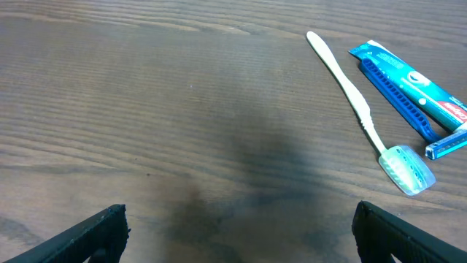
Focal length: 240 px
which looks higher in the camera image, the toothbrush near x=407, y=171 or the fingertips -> the toothbrush near x=407, y=171
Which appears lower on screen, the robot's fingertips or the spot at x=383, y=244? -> the spot at x=383, y=244
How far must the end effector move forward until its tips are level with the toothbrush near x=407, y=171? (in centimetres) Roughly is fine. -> 8
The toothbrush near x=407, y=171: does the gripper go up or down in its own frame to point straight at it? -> down
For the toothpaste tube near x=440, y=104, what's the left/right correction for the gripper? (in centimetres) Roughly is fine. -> right by 18
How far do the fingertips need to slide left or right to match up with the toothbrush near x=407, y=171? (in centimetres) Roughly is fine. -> right by 13
